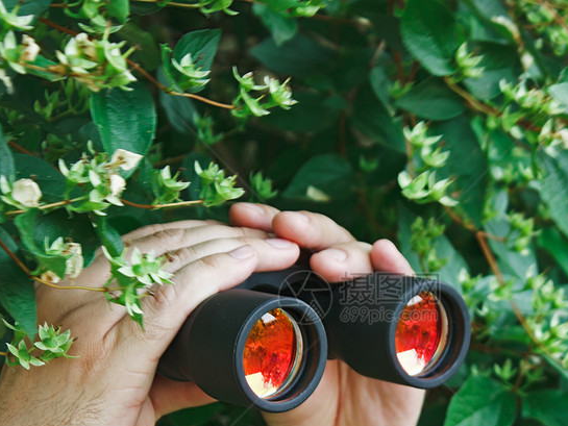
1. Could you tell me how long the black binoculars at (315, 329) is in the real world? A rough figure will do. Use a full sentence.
The maximum extent of the black binoculars at (315, 329) is roughly 129mm.
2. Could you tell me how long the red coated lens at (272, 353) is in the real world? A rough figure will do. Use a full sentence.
The real-world length of the red coated lens at (272, 353) comes to approximately 37mm.
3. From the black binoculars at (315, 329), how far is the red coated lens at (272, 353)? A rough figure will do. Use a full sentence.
The distance separating the black binoculars at (315, 329) and the red coated lens at (272, 353) is roughly 22mm.
